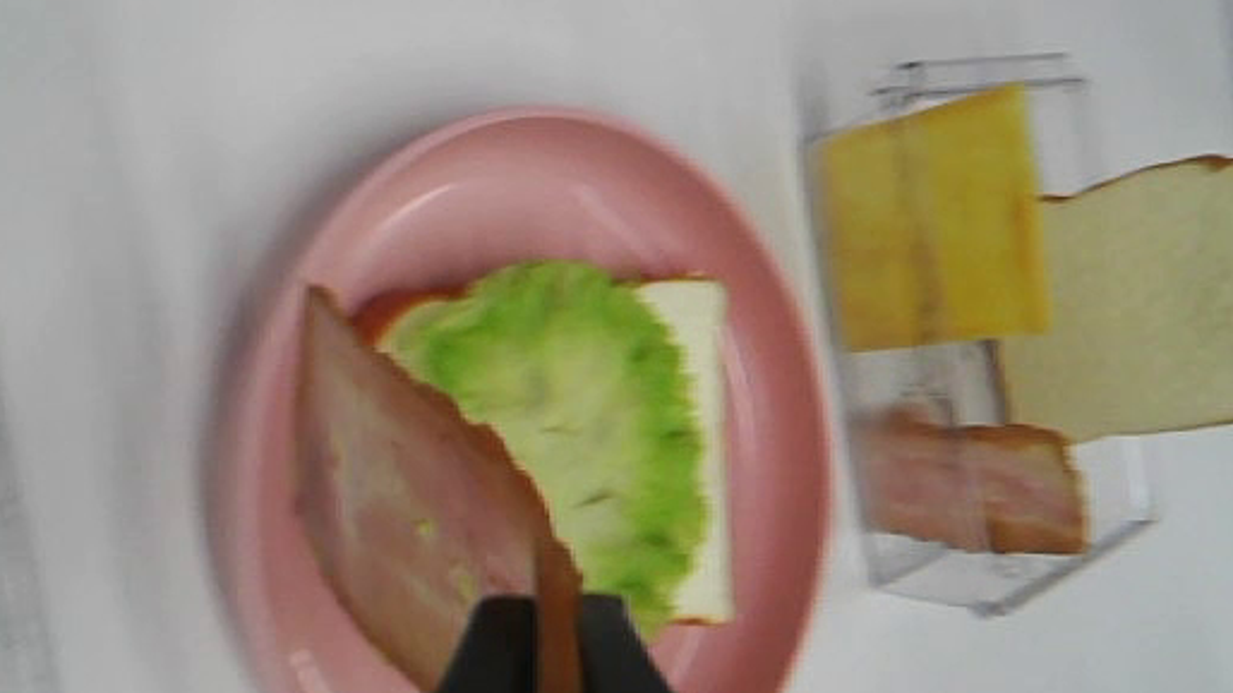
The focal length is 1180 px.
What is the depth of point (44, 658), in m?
0.267
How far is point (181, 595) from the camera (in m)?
0.288
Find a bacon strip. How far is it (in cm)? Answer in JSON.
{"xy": [972, 487], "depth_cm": 40.6}
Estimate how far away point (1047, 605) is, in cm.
53.1
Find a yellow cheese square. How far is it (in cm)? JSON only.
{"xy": [931, 193], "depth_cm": 40.1}
